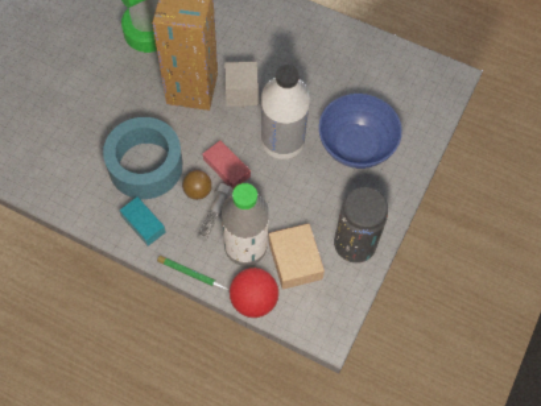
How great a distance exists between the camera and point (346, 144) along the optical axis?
126.4 centimetres

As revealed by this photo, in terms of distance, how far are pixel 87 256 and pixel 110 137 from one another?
0.823 m

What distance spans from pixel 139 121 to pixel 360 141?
1.080 ft

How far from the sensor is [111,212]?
3.980 feet

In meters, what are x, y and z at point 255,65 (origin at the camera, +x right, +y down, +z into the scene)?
(-0.023, -0.207, 1.269)

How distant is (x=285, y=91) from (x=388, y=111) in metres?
0.199

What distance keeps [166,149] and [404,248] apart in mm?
910

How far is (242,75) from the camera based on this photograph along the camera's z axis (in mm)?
1261

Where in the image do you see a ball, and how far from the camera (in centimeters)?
(197, 185), 119.0 centimeters

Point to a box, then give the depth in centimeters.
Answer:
[186,45], 114.2 centimeters

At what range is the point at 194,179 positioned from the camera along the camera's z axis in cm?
119.1

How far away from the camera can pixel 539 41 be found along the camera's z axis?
2266mm

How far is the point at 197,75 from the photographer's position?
1206 mm

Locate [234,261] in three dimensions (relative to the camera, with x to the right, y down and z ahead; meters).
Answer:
(-0.051, 0.082, 1.181)

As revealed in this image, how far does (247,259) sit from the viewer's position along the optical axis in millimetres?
1159

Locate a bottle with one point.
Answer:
(246,226)

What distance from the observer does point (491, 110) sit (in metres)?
2.172
